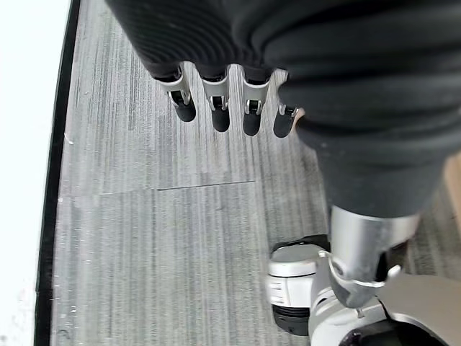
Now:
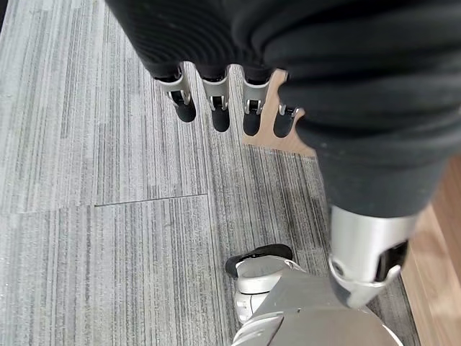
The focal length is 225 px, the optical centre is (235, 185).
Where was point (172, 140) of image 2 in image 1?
hidden
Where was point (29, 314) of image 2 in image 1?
[110, 277]
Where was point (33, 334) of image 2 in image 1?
[113, 293]
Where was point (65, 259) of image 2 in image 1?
[136, 234]
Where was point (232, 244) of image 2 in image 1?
[279, 230]
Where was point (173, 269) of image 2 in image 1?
[225, 249]
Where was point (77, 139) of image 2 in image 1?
[142, 130]
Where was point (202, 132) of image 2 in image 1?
hidden
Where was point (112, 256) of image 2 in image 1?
[173, 234]
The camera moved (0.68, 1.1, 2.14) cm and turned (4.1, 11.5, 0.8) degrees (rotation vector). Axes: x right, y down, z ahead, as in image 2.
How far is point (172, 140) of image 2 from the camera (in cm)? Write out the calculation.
In image 1: hidden, so can't triangulate
Depth by eye ≈ 68.3 cm
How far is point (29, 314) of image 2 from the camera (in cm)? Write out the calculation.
In image 1: (110, 277)
Lens distortion: small
Without the rotation = (110, 277) rotated by (-4.1, -11.5, -0.8) degrees = (38, 315)
Shift in x = 38 − 29 = 9 px, too small to triangulate
Depth by eye ≈ 52.9 cm
